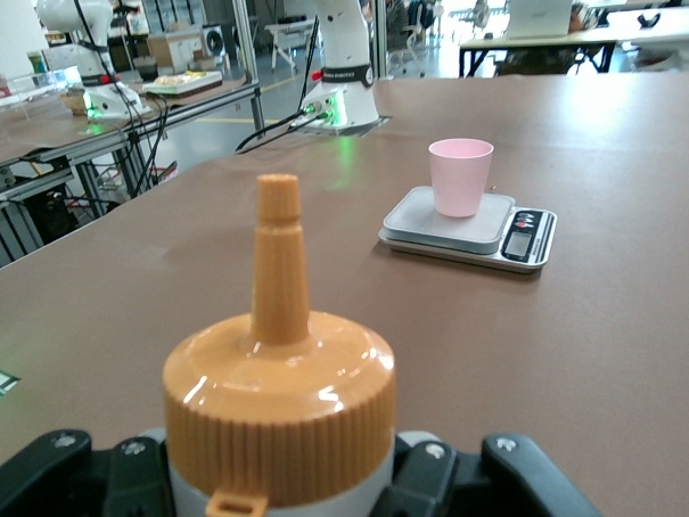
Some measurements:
Advance the TCP 23 centimetres along its approach direction: would it remain short of the scale at [508, 237]? Answer: Yes.
Along the line the hand is pointing, how far ahead of the fingertips does the pink cup lie? Round it. Spell it out. Answer: Thirty-six centimetres.
Distance of the orange cap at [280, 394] from the gripper fingertips? Round it. Spell it out. Answer: Nine centimetres.
Should the end effector go left or right so it's aligned with the pink cup? Answer: Right.
Is the scale at [508, 237] sitting left or right of the fingertips? Answer: Right.
wrist camera: gripper needs up or down to point at the pink cup? Answer: Up.
